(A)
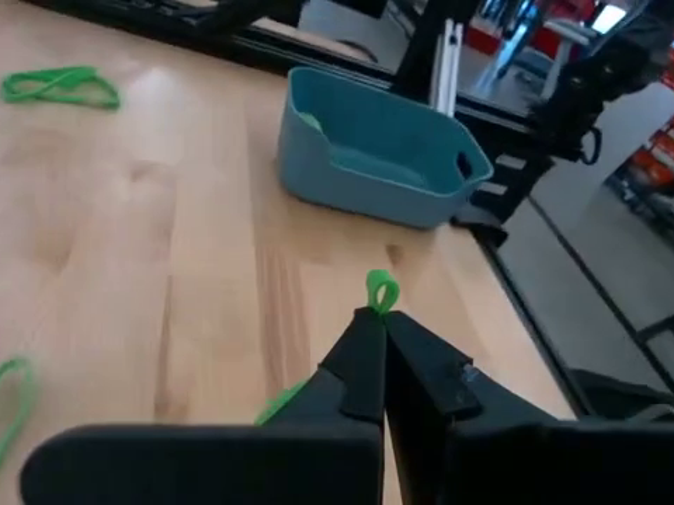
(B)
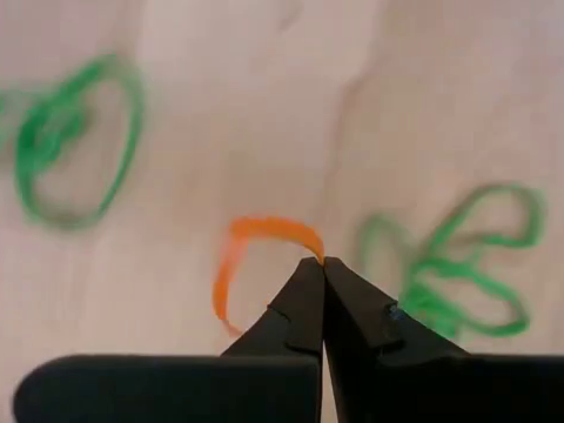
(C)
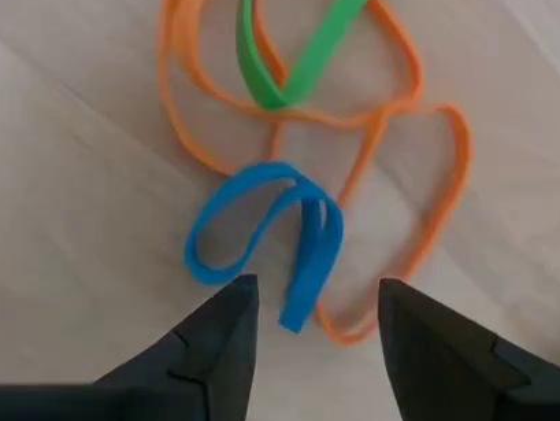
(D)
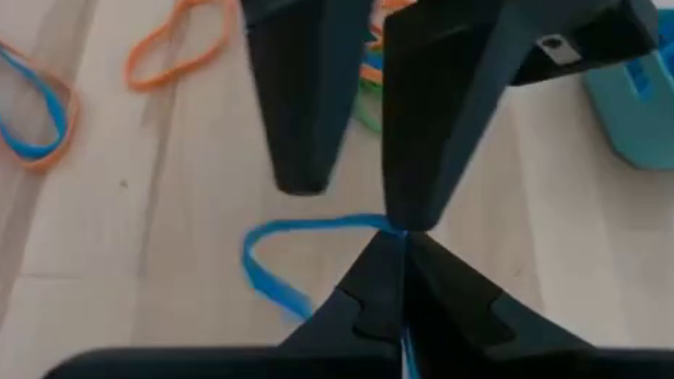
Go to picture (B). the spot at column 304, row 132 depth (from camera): 0.166m
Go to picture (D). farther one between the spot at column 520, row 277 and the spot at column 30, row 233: The spot at column 520, row 277
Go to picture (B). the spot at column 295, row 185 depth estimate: 0.170m
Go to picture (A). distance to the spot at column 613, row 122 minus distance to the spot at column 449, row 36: 2.727m
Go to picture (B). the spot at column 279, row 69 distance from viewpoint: 0.159m
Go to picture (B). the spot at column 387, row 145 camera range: 0.174m
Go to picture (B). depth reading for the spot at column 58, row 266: 0.160m
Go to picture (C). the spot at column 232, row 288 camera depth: 0.096m
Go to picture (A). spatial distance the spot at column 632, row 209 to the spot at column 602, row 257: 1.037m
